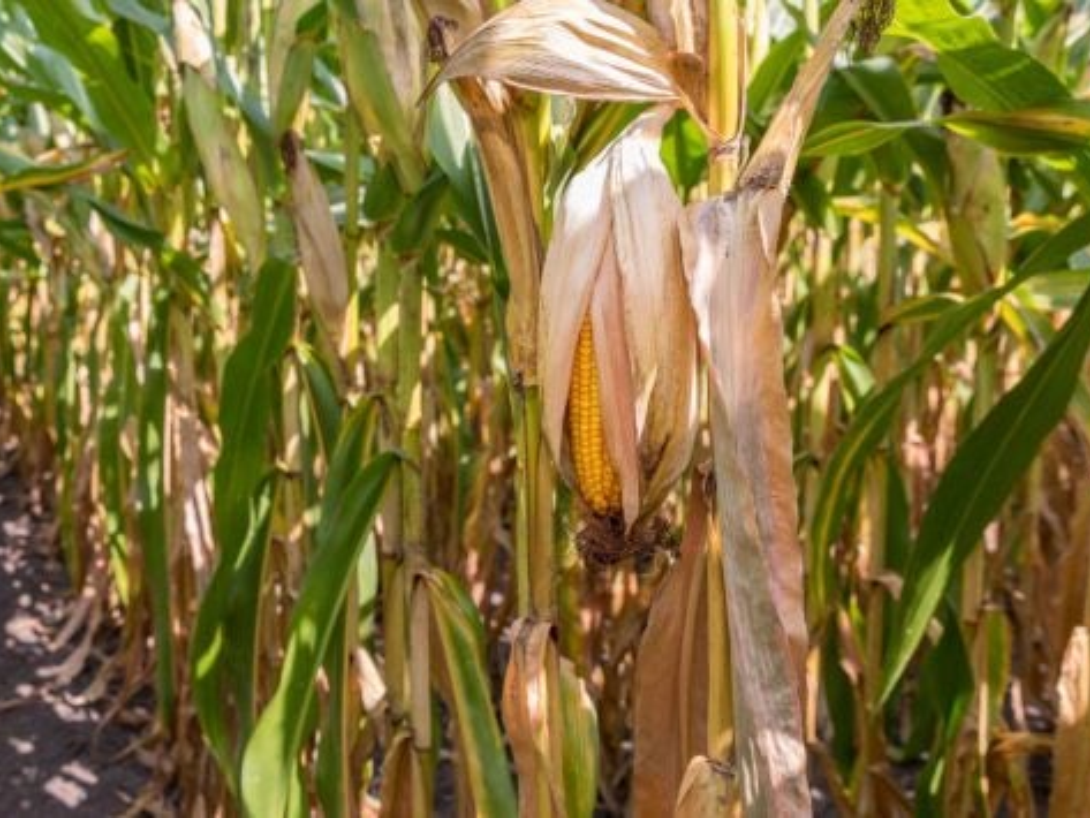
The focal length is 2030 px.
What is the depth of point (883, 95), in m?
1.792
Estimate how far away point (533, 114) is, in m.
1.249
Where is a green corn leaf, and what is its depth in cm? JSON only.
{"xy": [987, 480], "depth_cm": 152.9}
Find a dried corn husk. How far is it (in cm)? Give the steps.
Position in the image: (623, 319)
Endpoints: (618, 139), (632, 526)
Apparent size = √((632 − 618)² + (526 − 139)²) = 387 px
Real size ≈ 21.0 cm
Distance from the camera = focal length × real size / apparent size = 2030 × 21.0 / 387 = 110.2 cm
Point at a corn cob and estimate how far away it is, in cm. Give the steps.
Position in the image: (591, 432)
Endpoints: (584, 321), (600, 512)
Apparent size = √((600 − 584)² + (512 − 321)²) = 192 px
Real size ≈ 10.8 cm
Distance from the camera = focal length × real size / apparent size = 2030 × 10.8 / 192 = 114.2 cm
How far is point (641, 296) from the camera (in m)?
1.093
